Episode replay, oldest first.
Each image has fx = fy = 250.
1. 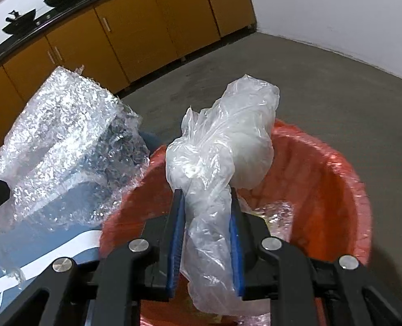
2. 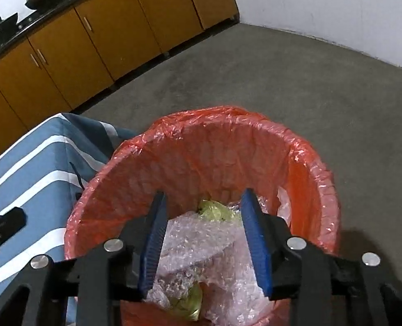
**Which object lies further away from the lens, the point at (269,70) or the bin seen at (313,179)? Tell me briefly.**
That's the point at (269,70).

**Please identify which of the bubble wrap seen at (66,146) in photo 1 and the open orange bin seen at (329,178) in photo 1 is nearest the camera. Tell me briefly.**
Going with the bubble wrap.

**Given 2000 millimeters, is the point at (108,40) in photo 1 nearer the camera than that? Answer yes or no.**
yes

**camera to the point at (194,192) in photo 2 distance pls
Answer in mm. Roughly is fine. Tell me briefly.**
It's 388 millimeters away.

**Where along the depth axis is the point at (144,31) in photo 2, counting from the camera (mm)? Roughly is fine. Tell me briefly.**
1571 millimeters.

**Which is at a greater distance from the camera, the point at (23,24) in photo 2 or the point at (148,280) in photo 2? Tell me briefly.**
I'd go with the point at (23,24) in photo 2.

